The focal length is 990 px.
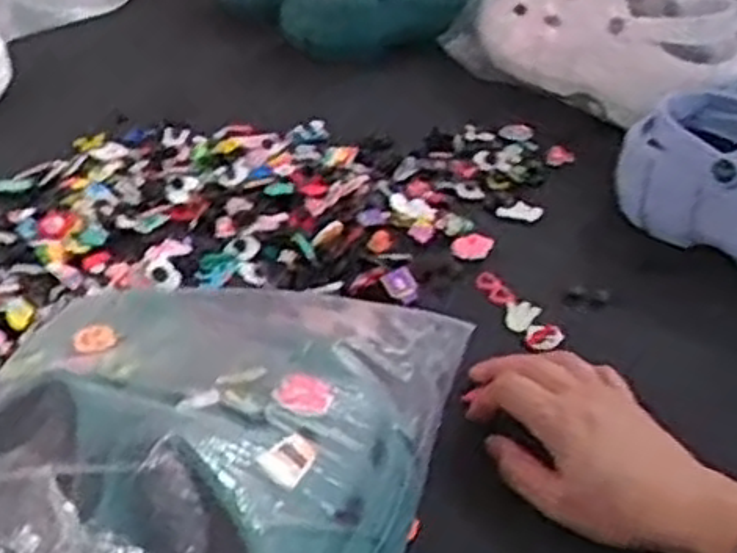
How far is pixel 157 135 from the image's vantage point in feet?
2.803

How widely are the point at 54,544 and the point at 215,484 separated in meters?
0.074

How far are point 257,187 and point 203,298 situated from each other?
25.0 centimetres

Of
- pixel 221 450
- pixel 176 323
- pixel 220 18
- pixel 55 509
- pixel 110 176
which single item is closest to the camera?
pixel 55 509

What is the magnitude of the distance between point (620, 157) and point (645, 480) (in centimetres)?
31.4

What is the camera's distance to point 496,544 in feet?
1.841

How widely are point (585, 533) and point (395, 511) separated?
111mm

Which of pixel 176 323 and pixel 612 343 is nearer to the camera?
pixel 176 323

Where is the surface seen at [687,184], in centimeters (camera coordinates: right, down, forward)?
(22.8, -6.7, 71.2)

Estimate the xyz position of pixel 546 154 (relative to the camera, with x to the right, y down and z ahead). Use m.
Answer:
(0.151, -0.104, 0.841)

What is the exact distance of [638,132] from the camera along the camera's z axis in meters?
0.734

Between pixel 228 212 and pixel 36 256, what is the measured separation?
0.483 ft

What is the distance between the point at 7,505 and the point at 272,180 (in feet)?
1.509

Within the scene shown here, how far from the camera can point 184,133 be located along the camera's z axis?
33.59 inches

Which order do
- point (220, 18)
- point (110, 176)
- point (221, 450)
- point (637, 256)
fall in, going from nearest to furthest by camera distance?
point (221, 450) < point (637, 256) < point (110, 176) < point (220, 18)

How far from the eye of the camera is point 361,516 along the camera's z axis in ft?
1.490

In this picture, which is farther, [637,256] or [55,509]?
[637,256]

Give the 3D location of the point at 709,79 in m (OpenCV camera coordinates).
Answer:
(0.281, -0.163, 0.815)

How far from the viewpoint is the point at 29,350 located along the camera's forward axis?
52.8 cm

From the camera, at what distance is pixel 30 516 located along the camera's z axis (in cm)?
36.6

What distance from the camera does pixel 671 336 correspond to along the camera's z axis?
652 millimetres

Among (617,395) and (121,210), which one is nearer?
(617,395)

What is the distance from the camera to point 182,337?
521mm
